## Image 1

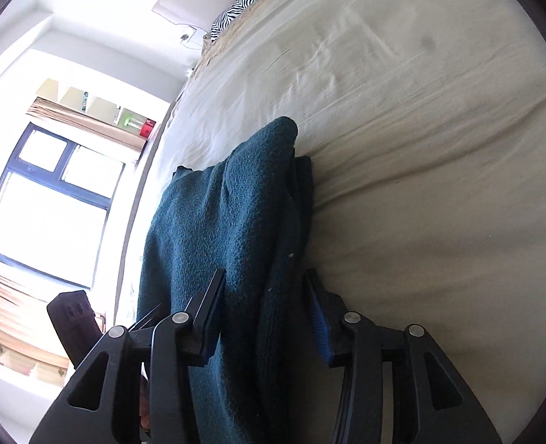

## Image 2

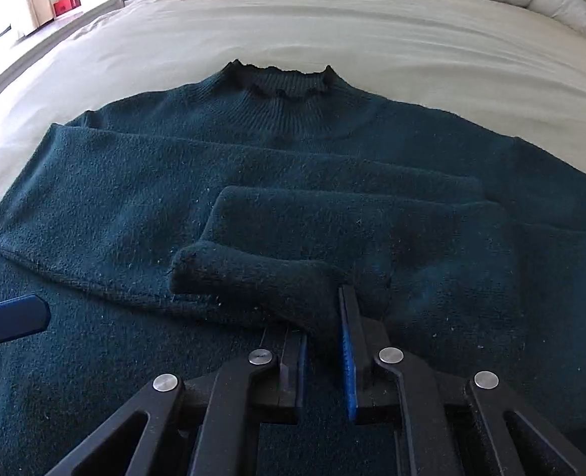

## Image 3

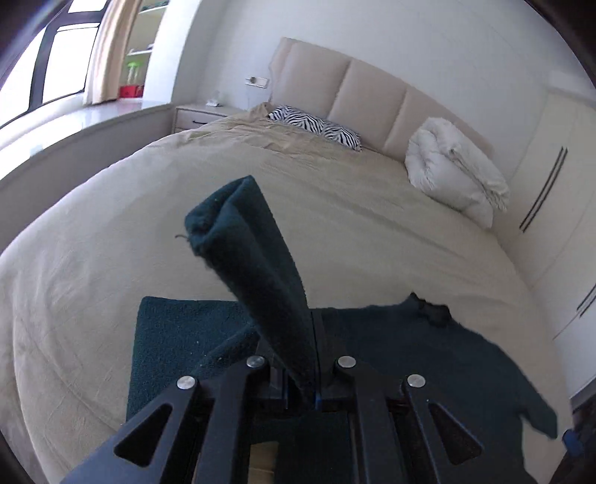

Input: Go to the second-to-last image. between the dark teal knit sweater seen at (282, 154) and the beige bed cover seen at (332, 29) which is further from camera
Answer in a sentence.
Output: I'd go with the beige bed cover.
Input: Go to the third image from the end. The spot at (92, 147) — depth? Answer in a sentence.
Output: It's 2035 millimeters away.
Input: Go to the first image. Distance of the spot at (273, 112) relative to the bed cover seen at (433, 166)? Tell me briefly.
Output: Approximately 170 millimeters.
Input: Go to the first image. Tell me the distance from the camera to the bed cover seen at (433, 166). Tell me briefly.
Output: 88 millimeters from the camera.
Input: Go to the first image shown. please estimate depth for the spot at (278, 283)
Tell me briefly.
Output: Depth: 101 millimeters.
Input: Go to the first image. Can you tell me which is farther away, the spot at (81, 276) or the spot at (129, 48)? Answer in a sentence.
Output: The spot at (81, 276) is the more distant one.
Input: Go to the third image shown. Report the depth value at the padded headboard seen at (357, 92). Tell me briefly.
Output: 1314 millimeters.
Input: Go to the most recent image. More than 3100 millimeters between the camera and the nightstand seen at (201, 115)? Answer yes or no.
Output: no
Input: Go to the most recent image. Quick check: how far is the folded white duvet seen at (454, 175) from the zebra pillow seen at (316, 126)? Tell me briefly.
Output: Just about 874 millimeters.
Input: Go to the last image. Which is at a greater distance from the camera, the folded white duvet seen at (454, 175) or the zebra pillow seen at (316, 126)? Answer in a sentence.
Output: The zebra pillow is further away.
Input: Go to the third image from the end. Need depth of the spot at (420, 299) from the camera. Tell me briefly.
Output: Roughly 78 millimeters.
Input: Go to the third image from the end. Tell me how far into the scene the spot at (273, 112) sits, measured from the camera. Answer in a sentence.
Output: I'd estimate 213 millimeters.
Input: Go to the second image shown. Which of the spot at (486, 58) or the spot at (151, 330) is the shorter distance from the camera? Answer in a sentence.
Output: The nearer one is the spot at (151, 330).
